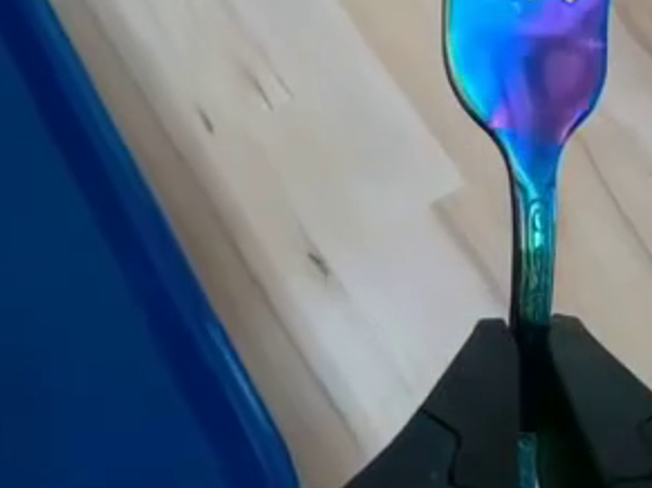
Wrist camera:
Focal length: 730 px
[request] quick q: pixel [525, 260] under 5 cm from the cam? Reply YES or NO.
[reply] NO
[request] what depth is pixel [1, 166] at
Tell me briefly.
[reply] Its depth is about 29.9 cm.
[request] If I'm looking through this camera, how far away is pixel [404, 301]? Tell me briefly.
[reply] Looks like 29.1 cm.
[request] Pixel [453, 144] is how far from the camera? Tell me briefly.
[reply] Around 31.9 cm.
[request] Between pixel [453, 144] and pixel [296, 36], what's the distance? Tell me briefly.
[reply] Roughly 8.7 cm in a straight line.
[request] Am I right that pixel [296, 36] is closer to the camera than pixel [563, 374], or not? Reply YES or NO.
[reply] NO
